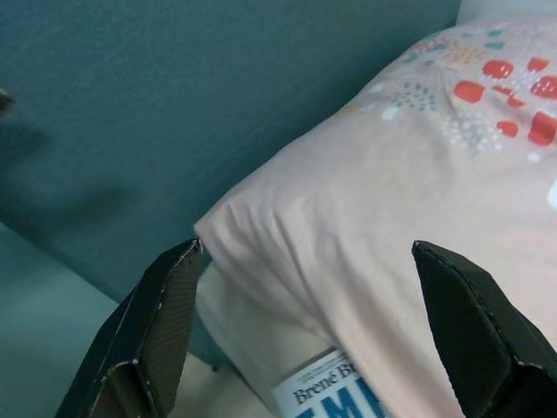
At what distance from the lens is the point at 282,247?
34.8 cm

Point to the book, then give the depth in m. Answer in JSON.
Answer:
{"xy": [337, 400], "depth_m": 0.352}

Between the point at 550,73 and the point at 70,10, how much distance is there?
48.8 centimetres

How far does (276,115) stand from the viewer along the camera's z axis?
49.9cm

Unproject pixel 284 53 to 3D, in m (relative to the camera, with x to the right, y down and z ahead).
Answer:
(0.008, -0.197, 0.453)

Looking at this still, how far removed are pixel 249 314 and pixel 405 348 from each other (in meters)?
0.214

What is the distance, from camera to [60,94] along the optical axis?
28.9cm

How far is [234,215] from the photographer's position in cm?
38.5

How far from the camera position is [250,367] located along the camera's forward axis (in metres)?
0.415

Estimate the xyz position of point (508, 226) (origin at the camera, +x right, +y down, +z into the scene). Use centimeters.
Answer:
(19.3, 1.5, 30.1)

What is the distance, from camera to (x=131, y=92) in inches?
13.14

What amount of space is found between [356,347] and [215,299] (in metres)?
0.217

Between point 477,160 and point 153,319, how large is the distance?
348 millimetres

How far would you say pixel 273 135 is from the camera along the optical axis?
1.692 ft

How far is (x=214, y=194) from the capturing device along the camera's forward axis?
0.489 metres

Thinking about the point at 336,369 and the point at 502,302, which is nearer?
the point at 502,302

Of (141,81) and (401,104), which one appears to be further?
(401,104)
